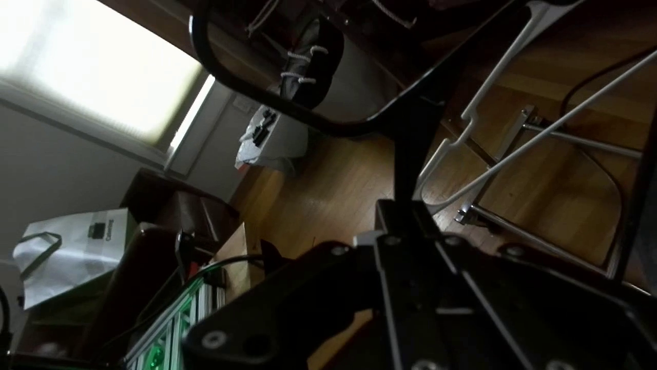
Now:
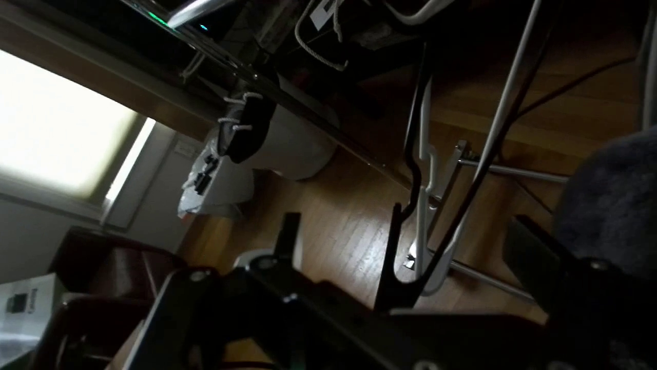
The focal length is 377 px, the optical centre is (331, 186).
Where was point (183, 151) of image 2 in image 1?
[241, 106]
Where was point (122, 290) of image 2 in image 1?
[187, 227]
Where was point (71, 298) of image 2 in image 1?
[147, 227]
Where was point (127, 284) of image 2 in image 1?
[190, 223]
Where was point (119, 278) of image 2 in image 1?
[183, 217]
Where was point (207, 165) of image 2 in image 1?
[265, 119]
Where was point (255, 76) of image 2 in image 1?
[346, 21]
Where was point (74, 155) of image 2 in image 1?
[145, 103]
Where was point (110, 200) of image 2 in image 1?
[173, 148]
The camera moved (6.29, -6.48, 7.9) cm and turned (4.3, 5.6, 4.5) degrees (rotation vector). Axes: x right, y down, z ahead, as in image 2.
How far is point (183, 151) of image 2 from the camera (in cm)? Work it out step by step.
Same point in image 1: (241, 106)
Lens distortion: small
Corrected for the turn = (241, 106) rotated by (-4.3, -5.6, -4.5) degrees = (197, 142)
Parallax in x = 197 - 183 = 14 px
Pixels from centre = 197 - 331 = -134 px
Depth = (focal length * move right - pixels from centre * move ahead) / parallax = (377 * 6.29 - (-134) * 7.9) / 14 = (2371.33 - (-1058.6)) / 14 = 3429.93 / 14 = 245.0 cm
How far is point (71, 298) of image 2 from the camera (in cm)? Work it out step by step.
Same point in image 1: (147, 227)
Lens distortion: small
Corrected for the turn = (147, 227) rotated by (-4.3, -5.6, -4.5) degrees = (101, 276)
Parallax in x = 101 - 71 = 30 px
Pixels from centre = 101 - 331 = -230 px
Depth = (focal length * move right - pixels from centre * move ahead) / parallax = (377 * 6.29 - (-230) * 7.9) / 30 = (2371.33 - (-1817)) / 30 = 4188.33 / 30 = 139.6 cm
